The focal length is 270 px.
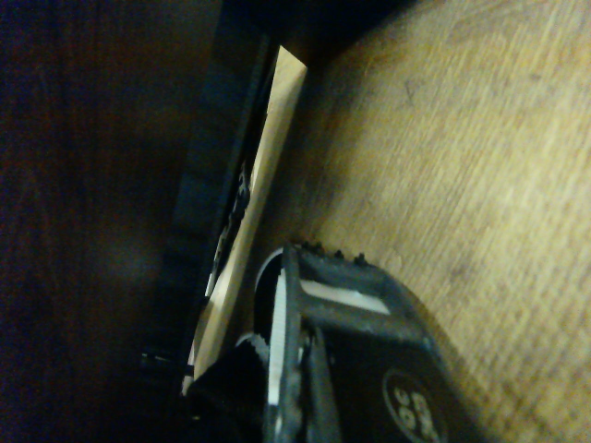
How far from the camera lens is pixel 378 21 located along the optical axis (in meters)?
0.147

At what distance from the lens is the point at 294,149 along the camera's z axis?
235mm

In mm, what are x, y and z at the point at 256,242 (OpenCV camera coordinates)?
(-22, 49, 274)

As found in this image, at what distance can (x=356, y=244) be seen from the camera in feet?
0.355

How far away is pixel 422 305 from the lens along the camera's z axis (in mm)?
73

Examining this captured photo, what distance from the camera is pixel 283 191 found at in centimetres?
23.0

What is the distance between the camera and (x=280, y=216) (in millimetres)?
221

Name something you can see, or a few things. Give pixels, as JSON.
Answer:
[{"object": "light wood floor", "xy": [462, 137]}]

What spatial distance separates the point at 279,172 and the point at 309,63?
101mm

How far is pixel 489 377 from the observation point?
0.178 ft

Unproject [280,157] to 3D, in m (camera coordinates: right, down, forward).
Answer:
(0.002, -0.036, 0.276)

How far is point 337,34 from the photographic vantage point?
0.189 m
